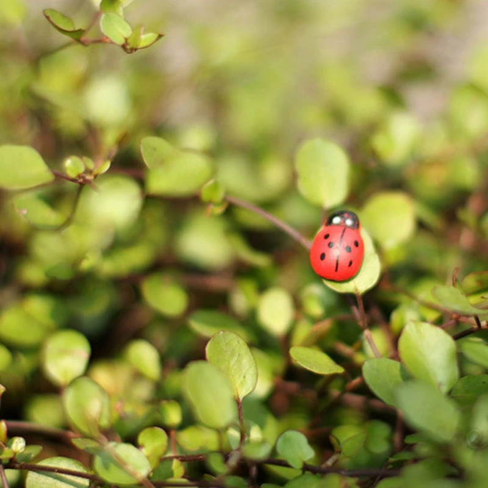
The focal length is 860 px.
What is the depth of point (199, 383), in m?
0.132
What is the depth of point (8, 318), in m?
0.178
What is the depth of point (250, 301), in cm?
19.1
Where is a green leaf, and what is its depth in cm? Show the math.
Position in the image: (429, 354)
Edges: (407, 324), (452, 386)
Span in pixels = √((452 - 407)² + (386 - 324)²) = 77 px
Physical span ≈ 1.3 cm
Depth = focal length · physical span / span in pixels = 860 · 1.3 / 77 = 14.5 cm
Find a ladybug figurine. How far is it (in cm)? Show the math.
Position in the image: (338, 247)
Edges: (330, 279), (347, 210)
Span in pixels = √((347 - 330)² + (279 - 210)²) = 71 px
Physical span ≈ 1.3 cm
Depth = focal length · physical span / span in pixels = 860 · 1.3 / 71 = 15.7 cm
